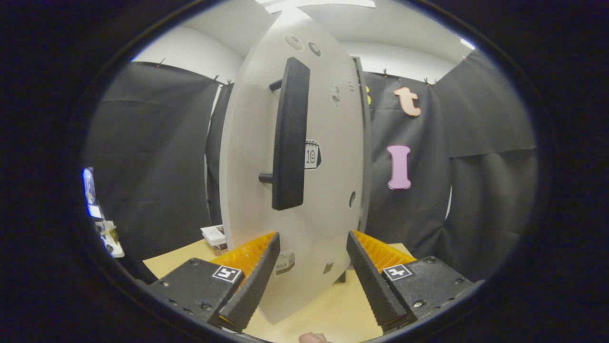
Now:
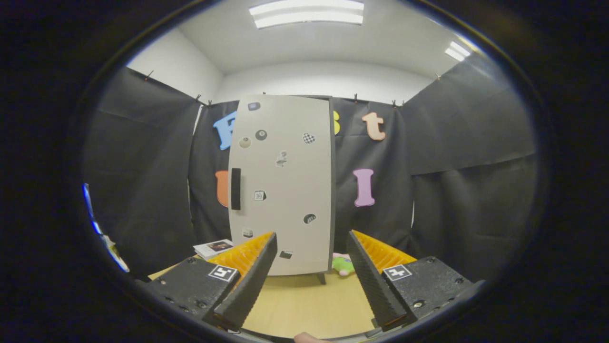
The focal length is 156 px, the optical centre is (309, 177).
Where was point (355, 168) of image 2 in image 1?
[390, 145]
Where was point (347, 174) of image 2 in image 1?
[380, 150]
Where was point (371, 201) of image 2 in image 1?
[406, 183]
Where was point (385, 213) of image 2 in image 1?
[419, 199]
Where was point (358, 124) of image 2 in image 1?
[390, 98]
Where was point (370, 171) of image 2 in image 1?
[406, 149]
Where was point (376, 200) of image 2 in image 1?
[412, 183]
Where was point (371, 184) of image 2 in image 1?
[408, 163]
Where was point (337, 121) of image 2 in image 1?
[367, 93]
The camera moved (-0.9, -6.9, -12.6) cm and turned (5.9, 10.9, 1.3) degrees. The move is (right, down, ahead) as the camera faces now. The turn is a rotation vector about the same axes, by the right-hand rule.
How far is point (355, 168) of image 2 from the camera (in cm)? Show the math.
In image 1: (390, 145)
Lens distortion: too large to triangulate
Depth by eye ≈ 108.4 cm
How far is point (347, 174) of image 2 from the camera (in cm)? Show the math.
In image 1: (380, 150)
Lens distortion: too large to triangulate
Depth by eye ≈ 107.6 cm
